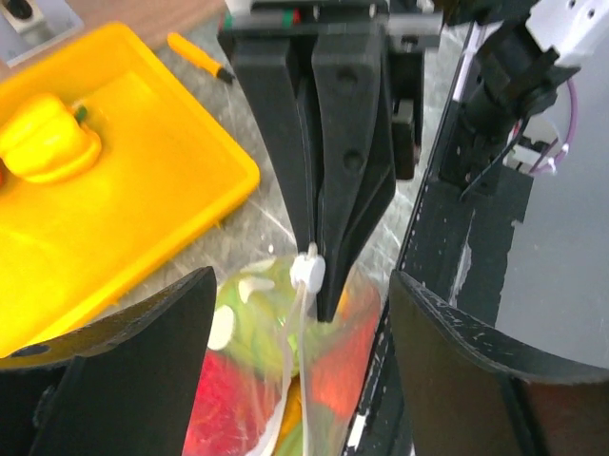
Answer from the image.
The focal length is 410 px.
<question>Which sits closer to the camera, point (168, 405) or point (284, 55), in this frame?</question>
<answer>Point (168, 405).</answer>
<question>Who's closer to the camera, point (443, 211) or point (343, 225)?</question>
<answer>Point (343, 225).</answer>
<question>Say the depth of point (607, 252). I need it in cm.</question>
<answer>47.0 cm.</answer>
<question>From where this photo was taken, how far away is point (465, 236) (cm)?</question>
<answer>46.3 cm.</answer>
